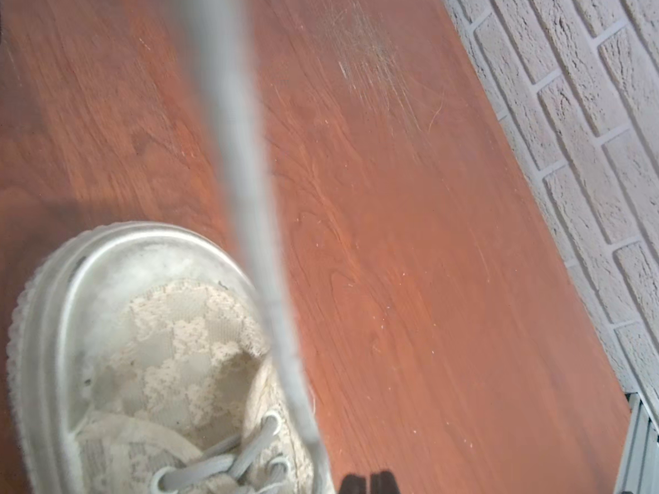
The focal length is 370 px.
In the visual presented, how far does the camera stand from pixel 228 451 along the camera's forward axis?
13.4 centimetres

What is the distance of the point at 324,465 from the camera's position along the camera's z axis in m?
0.142

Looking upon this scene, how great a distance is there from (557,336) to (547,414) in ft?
0.372

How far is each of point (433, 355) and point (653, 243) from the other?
1.430 feet

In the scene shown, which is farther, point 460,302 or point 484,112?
point 484,112

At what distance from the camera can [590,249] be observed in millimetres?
542

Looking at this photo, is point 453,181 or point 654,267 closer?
point 453,181

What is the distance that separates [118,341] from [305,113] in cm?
21.9

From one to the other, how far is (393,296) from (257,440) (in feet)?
0.550

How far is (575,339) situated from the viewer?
461mm

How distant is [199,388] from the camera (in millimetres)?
142

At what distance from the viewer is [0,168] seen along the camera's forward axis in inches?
6.84

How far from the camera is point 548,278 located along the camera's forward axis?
0.481m

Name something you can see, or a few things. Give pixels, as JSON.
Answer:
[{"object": "lace", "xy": [249, 160]}]

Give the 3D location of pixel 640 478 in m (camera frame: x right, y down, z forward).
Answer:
(0.408, 0.283, 0.429)

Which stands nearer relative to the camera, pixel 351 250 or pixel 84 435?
pixel 84 435

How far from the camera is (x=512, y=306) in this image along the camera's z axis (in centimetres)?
38.9

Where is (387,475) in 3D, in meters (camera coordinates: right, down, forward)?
(0.014, 0.052, 0.086)
